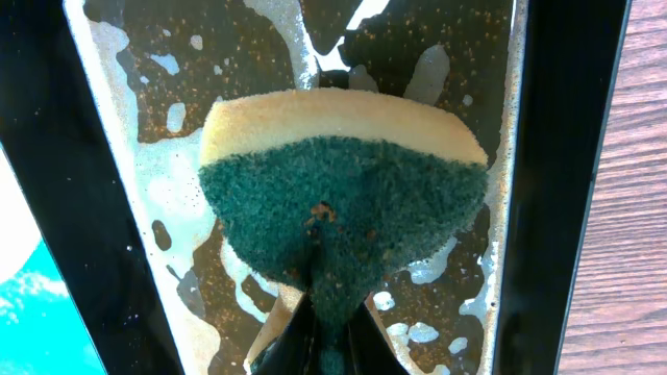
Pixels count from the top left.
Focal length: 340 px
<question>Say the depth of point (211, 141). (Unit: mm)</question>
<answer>74 mm</answer>
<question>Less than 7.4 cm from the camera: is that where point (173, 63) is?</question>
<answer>nope</answer>
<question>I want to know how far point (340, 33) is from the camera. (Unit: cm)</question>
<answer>12.3 cm</answer>
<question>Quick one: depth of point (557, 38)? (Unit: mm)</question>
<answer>110 mm</answer>
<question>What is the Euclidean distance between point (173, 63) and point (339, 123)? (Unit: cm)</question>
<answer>9.6 cm</answer>
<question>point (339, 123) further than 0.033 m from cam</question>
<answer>yep</answer>
